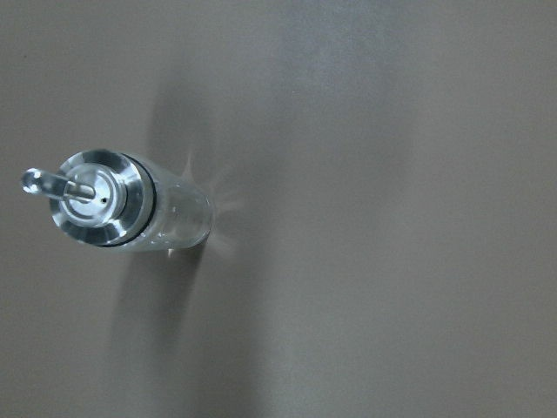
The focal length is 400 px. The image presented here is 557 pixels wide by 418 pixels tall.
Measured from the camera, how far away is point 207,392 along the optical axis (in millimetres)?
369

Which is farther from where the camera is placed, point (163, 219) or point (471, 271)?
point (471, 271)

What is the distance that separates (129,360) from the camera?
0.371 metres

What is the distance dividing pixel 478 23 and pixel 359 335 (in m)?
0.311

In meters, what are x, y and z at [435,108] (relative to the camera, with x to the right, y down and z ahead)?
(0.145, -0.092, 0.375)

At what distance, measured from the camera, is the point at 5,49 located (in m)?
0.383

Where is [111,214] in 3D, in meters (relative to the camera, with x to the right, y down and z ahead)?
(-0.085, 0.004, 0.205)

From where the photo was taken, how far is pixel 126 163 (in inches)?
8.40

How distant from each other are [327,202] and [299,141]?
0.062 m

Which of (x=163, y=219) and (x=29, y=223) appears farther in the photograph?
(x=29, y=223)

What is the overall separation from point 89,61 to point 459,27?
350 mm

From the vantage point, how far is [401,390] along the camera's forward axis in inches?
14.41

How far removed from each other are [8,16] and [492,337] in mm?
547

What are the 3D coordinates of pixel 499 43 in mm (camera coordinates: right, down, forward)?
(206, -153, 376)

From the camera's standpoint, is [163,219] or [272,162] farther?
[272,162]

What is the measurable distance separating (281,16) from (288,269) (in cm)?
23.8

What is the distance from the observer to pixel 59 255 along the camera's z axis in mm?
375

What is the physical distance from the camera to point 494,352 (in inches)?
14.41

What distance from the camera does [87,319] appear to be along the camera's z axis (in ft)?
1.223

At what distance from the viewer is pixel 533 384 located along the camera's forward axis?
36.5 cm

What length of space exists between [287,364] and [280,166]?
182 millimetres
